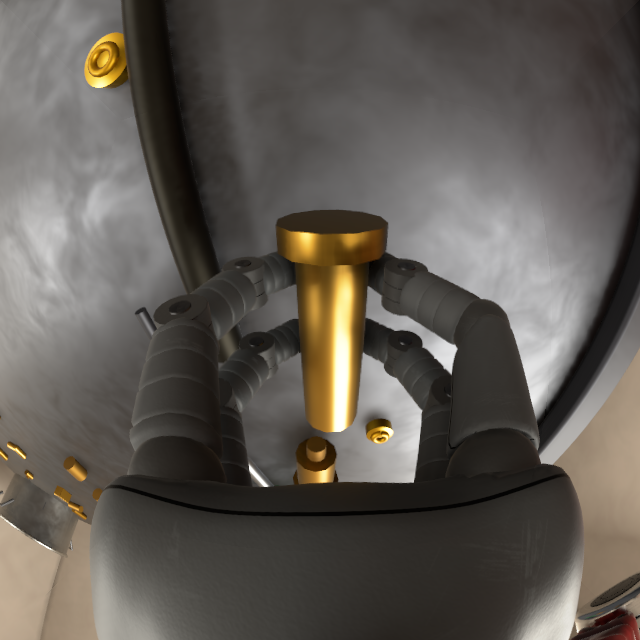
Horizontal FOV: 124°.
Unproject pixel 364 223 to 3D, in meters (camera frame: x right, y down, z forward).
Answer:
(0.015, -0.033, 0.095)

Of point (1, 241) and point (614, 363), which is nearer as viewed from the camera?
point (1, 241)

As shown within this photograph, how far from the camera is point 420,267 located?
0.10m

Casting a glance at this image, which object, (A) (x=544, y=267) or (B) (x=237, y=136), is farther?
(A) (x=544, y=267)

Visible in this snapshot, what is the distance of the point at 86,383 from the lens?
0.911 ft

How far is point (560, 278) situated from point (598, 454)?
2163 mm

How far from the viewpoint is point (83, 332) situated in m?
0.23

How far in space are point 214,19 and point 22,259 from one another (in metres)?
0.28

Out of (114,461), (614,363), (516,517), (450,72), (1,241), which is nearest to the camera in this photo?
(516,517)

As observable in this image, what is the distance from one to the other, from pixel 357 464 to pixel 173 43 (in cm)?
44.7

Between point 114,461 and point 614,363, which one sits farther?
point 114,461

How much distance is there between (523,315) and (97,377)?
0.44 meters

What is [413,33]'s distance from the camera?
0.11 meters

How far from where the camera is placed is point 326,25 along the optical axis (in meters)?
0.11

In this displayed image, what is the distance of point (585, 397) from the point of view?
23.4cm

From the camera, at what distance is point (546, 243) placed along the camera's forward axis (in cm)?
17.7

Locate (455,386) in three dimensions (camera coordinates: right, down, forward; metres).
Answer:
(0.031, 0.015, 0.062)

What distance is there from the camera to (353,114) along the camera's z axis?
0.461 feet

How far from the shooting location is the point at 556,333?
0.740 feet

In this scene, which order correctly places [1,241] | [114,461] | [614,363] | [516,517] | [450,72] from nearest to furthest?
[516,517] → [450,72] → [1,241] → [614,363] → [114,461]

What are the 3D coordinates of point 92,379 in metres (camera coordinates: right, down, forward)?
(-0.269, 0.070, 0.272)

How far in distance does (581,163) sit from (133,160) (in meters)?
0.32
